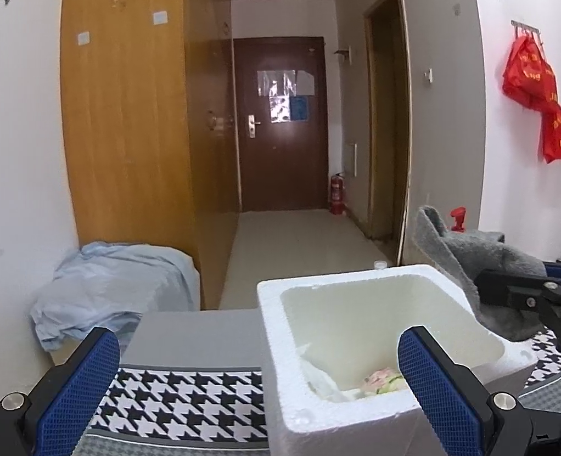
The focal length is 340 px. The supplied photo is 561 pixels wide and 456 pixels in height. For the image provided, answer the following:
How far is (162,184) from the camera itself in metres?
1.340

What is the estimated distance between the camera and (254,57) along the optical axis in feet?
11.396

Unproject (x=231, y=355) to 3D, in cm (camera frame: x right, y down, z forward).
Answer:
(-6.5, 17.5, 43.9)

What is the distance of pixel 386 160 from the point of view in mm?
2751

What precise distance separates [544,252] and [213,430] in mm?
1885

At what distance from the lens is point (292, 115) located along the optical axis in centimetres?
369.8

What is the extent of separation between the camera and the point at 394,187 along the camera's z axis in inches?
105.76

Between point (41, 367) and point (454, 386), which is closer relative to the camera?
point (454, 386)

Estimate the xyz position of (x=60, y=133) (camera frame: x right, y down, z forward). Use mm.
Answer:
(-955, -419, 1211)

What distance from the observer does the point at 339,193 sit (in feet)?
12.502

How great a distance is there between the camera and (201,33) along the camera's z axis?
153.4cm

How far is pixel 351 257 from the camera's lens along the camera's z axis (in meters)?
2.647

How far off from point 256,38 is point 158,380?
3.821 metres

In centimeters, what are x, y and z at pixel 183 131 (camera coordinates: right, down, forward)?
(-38.7, -38.7, 127.9)

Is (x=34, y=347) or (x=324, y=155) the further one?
(x=324, y=155)

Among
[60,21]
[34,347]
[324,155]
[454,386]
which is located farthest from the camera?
[324,155]

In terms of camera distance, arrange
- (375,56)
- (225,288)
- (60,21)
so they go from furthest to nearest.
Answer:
(375,56), (225,288), (60,21)

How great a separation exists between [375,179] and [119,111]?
2.172 meters

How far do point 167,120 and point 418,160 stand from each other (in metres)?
1.479

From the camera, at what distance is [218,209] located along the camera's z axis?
2.141 meters

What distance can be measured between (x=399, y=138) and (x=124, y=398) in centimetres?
249.4

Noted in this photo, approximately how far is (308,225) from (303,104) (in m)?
1.395

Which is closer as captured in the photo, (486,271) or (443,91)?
(486,271)
